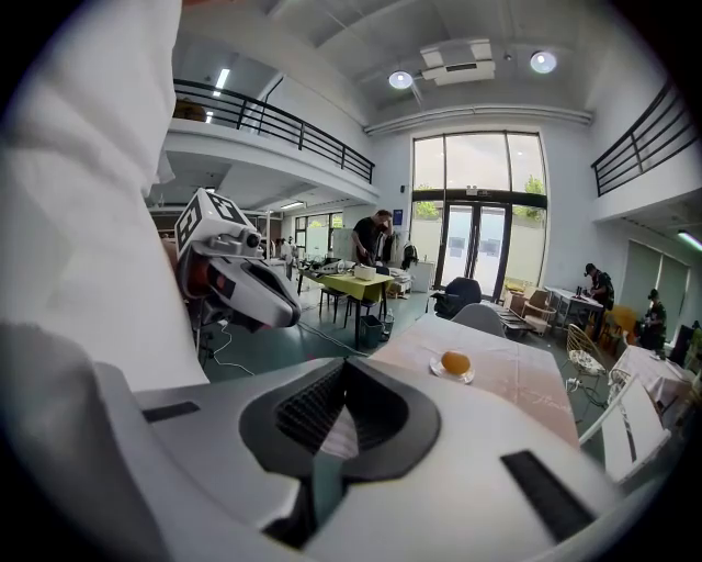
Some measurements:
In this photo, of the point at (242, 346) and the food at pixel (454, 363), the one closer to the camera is the food at pixel (454, 363).
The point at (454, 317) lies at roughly 1.05m from the camera.
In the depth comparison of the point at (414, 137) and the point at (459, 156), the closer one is the point at (459, 156).
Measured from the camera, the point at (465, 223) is 3.66m away.
